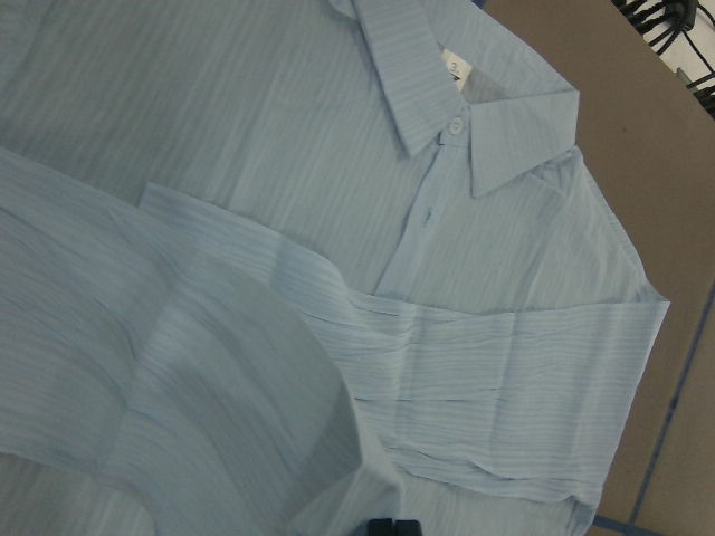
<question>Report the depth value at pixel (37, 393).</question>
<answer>23.2 centimetres</answer>
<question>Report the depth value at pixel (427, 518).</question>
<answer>37.7 centimetres</answer>
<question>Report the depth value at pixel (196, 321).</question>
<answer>22.0 centimetres</answer>
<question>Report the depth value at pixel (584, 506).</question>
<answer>45.4 centimetres</answer>
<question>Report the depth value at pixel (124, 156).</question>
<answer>26.1 centimetres</answer>
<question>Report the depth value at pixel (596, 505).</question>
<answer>45.3 centimetres</answer>
